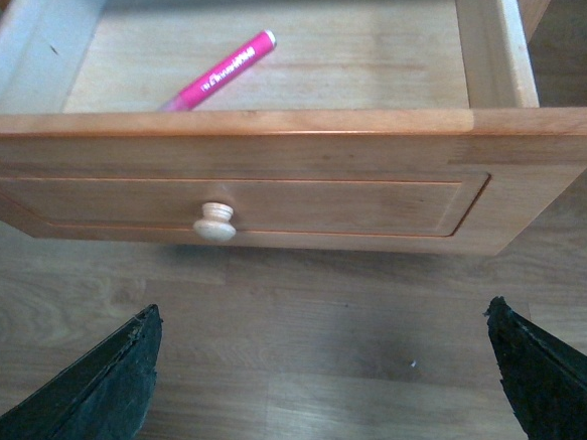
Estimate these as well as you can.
* **the surface at column 74, row 195 depth estimate:** 245 mm
* **range the surface at column 568, row 361 to the surface at column 188, row 74:** 334 mm
* **point-to-point distance the surface at column 74, row 195–the surface at column 223, row 138:** 125 mm
* **the surface at column 118, row 4 z distance from camera:** 385 mm
